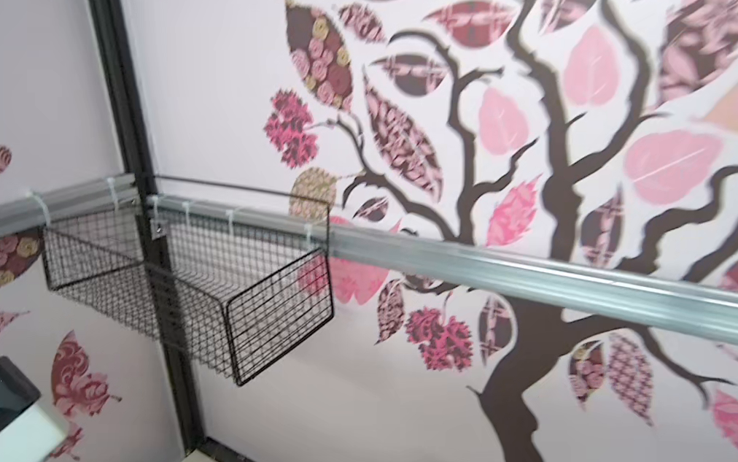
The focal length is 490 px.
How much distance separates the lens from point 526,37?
1.340 feet

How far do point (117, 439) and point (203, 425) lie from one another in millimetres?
142

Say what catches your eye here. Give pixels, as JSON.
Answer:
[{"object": "wire basket", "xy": [193, 288]}]

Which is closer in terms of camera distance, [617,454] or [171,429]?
[617,454]

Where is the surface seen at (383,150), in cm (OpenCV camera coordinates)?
(1.6, -7.8, 51.6)

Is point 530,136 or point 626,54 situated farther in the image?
point 530,136

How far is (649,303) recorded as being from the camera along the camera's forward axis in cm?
38.0

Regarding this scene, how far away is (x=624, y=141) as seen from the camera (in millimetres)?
388

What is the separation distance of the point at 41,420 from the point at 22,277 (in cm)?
53.2

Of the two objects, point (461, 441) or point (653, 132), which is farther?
point (461, 441)

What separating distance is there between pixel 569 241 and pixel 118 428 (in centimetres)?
73.2

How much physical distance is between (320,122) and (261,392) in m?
0.43

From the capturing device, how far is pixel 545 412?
507mm

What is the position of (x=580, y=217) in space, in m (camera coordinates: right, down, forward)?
(0.187, -0.011, 0.425)

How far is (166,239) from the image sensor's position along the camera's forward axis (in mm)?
771

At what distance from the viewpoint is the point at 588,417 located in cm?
48.2

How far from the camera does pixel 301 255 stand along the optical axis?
2.018 feet

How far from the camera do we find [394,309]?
58.0 centimetres
